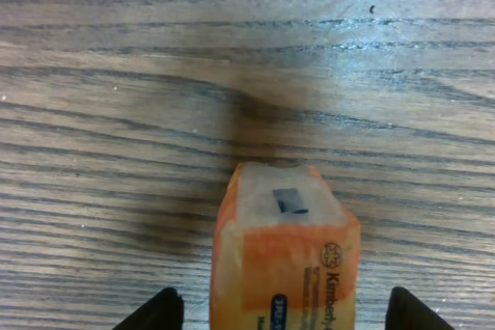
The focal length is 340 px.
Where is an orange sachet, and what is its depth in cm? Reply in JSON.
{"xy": [289, 235], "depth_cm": 6.6}
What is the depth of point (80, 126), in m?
0.100
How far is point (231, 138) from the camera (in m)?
0.102
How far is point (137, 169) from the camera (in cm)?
10.4
